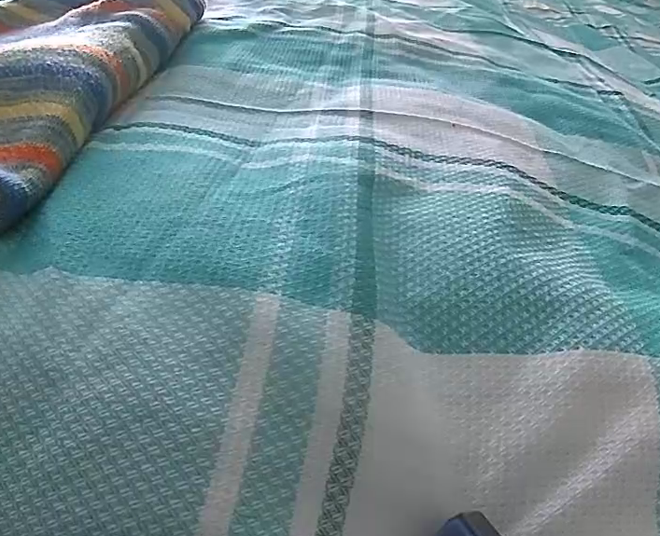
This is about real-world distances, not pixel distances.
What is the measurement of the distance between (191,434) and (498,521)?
0.064 metres

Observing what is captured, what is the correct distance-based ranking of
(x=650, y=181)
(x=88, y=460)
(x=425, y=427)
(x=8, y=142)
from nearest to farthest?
(x=88, y=460) → (x=425, y=427) → (x=8, y=142) → (x=650, y=181)

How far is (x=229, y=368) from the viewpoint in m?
0.114

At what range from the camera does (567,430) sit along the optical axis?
0.120 metres

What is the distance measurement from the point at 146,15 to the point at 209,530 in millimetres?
256

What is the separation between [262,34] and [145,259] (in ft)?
0.750

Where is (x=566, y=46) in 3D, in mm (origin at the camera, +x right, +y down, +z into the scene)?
(223, -204, 468)

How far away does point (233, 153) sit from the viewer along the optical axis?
190 mm

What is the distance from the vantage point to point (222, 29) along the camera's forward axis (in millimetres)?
323

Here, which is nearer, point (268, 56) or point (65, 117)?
point (65, 117)

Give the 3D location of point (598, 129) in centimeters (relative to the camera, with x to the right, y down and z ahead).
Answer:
(15.0, -7.9, 28.7)

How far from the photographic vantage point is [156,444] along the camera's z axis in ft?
0.325

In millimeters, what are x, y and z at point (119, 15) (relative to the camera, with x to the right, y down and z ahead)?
(-96, -130, 256)

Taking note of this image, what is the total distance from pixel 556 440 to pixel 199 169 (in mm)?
129

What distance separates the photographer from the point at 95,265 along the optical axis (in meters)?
0.132

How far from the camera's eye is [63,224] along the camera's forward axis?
5.70 inches

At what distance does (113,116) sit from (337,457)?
0.162 metres

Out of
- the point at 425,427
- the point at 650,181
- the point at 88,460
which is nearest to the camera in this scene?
the point at 88,460

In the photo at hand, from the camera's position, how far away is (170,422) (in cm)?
10.3

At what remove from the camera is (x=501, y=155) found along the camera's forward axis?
8.77 inches

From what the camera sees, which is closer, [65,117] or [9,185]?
[9,185]

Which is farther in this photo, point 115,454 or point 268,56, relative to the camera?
point 268,56

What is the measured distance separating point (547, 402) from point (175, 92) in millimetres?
190
